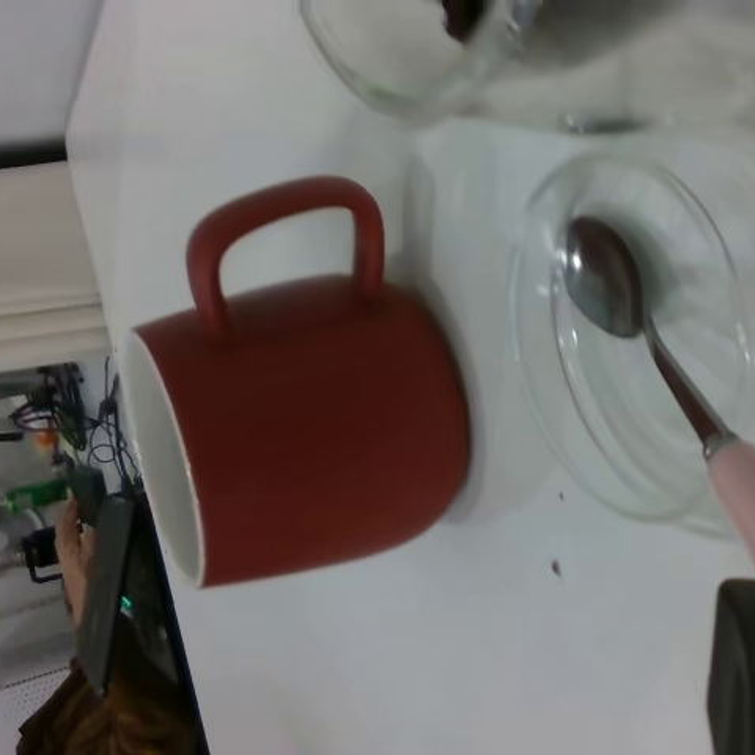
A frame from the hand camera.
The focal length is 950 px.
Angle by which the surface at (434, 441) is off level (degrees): 88°
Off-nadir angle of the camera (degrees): 66°
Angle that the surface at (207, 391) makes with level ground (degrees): 89°
